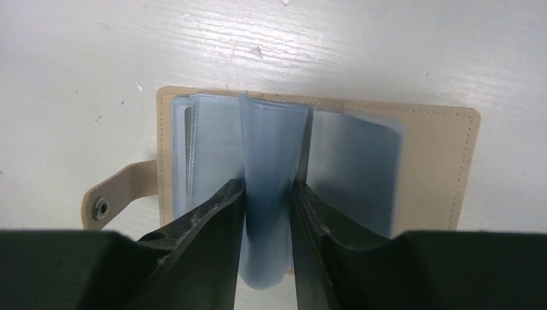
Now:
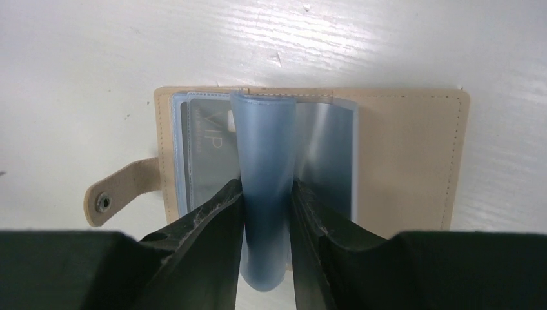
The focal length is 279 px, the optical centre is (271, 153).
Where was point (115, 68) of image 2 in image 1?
[83, 67]
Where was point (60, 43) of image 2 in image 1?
[13, 41]
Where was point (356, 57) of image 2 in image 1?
[333, 49]
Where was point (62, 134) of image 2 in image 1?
[18, 143]
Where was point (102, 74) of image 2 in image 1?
[67, 74]
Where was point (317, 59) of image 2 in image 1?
[297, 52]
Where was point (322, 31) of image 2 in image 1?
[300, 25]
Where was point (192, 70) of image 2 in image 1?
[171, 66]
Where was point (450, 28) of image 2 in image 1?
[414, 21]
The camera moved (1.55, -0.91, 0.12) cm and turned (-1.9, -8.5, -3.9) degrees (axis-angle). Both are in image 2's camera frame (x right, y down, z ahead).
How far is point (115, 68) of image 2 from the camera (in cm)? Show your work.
In image 1: (83, 67)
Lens distortion: small
Corrected for the turn = (83, 67) rotated by (1.9, 8.5, 3.9) degrees = (142, 54)
Parallax in x = 142 − 115 = 27 px
Pixels from centre = 142 − 271 = -129 px
Depth = (focal length × move right − pixels from centre × move ahead) / parallax = (279 × 1.55 − (-129) × 0.12) / 27 = (432.45 − (-15.48)) / 27 = 447.93 / 27 = 16.6 cm
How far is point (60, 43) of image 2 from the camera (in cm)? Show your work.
In image 1: (13, 41)
Lens distortion: small
Corrected for the turn = (13, 41) rotated by (1.9, 8.5, 3.9) degrees = (85, 29)
Parallax in x = 85 − 60 = 25 px
Pixels from centre = 85 − 271 = -186 px
Depth = (focal length × move right − pixels from centre × move ahead) / parallax = (279 × 1.55 − (-186) × 0.12) / 25 = (432.45 − (-22.32)) / 25 = 454.77 / 25 = 18.2 cm
